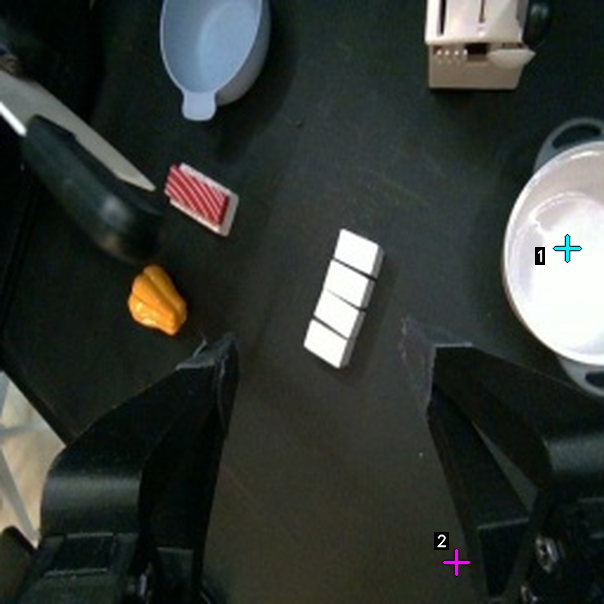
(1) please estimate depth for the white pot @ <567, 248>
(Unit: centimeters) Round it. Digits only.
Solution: 33
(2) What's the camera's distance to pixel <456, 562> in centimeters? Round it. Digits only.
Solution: 36
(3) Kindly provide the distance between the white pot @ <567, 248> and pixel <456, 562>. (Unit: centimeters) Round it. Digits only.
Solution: 24
